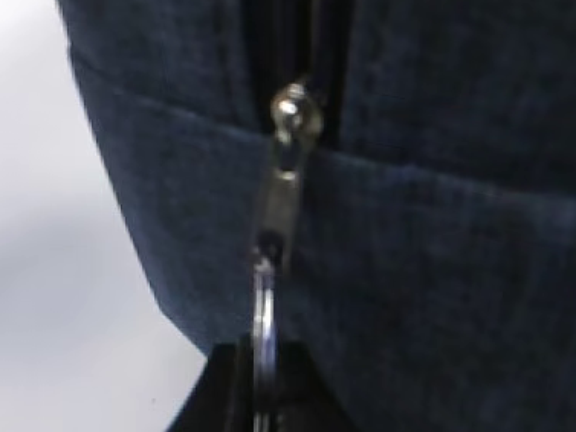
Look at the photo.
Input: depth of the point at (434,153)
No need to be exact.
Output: around 8 cm
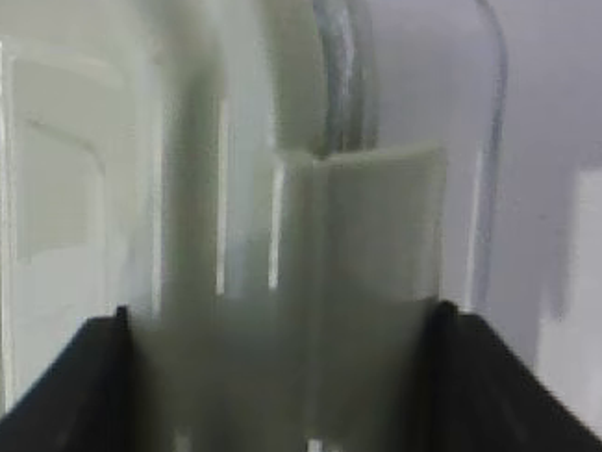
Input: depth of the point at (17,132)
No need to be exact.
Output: around 13 cm
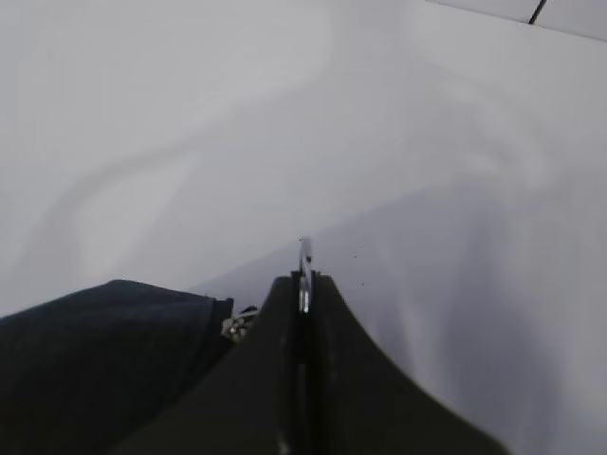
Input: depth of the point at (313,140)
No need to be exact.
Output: around 31 cm
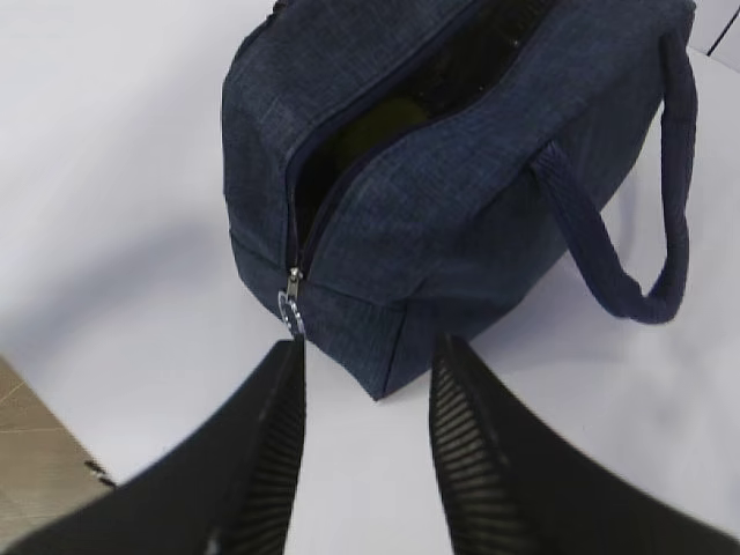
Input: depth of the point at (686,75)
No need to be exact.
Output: around 27 cm
